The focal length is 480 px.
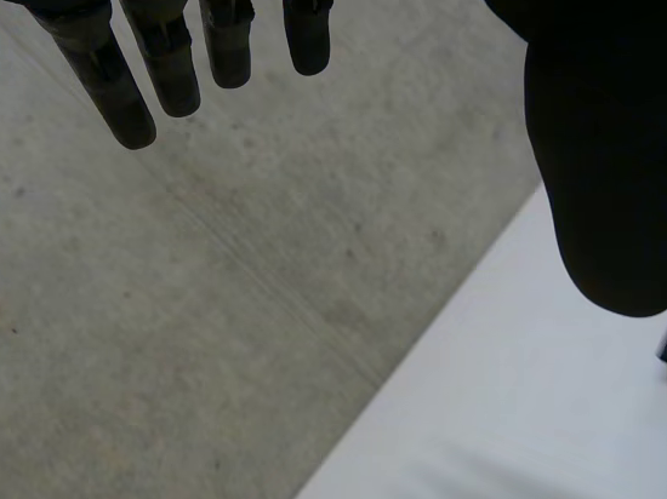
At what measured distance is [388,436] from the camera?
0.510m

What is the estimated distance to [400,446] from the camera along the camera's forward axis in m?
0.476

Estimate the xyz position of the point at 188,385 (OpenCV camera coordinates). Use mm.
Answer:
(-174, 164, 564)

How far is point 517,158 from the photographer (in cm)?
76.1

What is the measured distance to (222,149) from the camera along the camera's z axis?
0.623 metres

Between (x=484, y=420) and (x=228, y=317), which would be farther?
(x=228, y=317)

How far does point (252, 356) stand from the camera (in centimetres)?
59.2

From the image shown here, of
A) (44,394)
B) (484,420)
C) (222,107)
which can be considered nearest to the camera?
(484,420)

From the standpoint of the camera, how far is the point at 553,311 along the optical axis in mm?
444

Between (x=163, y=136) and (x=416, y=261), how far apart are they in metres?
0.379

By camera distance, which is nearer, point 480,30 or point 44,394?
point 44,394

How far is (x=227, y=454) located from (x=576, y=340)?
0.408m

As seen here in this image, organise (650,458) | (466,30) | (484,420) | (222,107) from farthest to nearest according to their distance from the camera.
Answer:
(466,30) → (222,107) → (484,420) → (650,458)

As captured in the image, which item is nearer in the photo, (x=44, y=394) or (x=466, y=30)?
(x=44, y=394)

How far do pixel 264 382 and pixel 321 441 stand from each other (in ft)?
0.347

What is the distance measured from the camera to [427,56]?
2.436 ft

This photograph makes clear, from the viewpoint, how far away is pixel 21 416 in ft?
1.662

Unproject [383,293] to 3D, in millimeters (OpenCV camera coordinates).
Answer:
(69, 61, 657)

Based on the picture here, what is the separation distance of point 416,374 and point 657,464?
33.1cm

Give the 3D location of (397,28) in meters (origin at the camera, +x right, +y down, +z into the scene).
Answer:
(0.097, -0.340, 0.734)

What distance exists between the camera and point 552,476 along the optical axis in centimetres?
30.2

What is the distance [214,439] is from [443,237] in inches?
16.23

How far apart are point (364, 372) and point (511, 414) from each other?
27.3 centimetres
